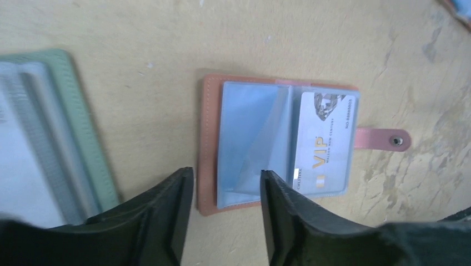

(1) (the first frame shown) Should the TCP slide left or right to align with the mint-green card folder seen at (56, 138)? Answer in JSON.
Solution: {"estimate": "left"}
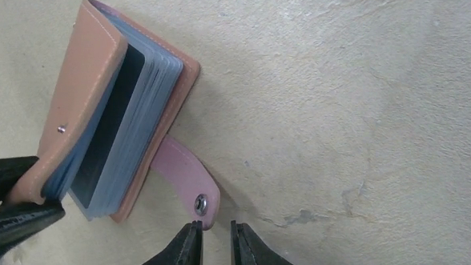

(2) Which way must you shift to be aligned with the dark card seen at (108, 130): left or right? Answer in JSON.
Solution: {"estimate": "left"}
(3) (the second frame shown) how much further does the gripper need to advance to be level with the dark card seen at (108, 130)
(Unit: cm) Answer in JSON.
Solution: {"estimate_cm": 3.3}
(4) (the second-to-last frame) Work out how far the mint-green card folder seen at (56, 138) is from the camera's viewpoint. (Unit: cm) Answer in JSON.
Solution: {"estimate_cm": 12.2}
